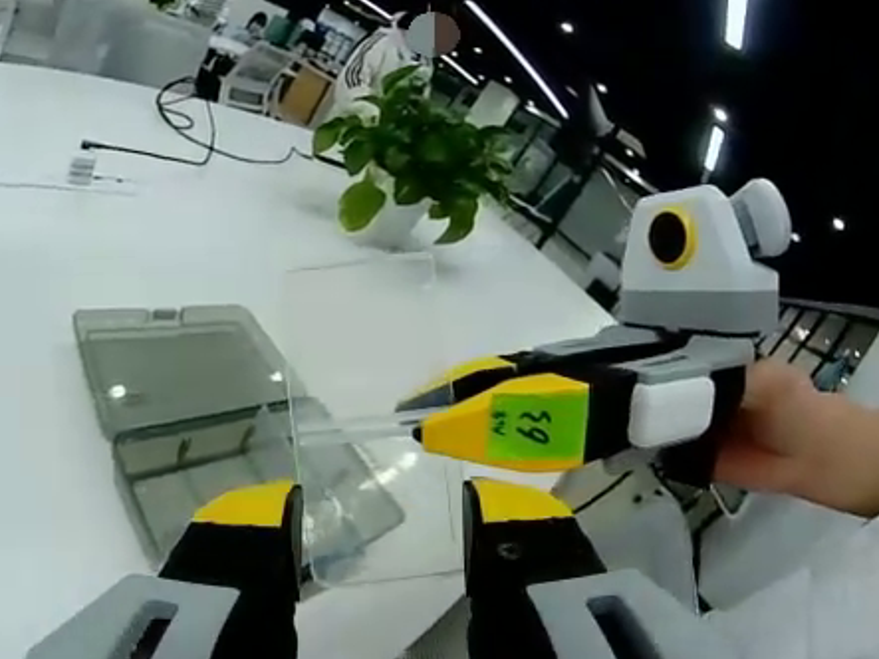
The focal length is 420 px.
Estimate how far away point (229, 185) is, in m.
0.645
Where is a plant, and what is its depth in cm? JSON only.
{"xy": [445, 161], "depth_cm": 63.4}
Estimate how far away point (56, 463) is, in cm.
19.2
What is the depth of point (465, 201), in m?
0.666
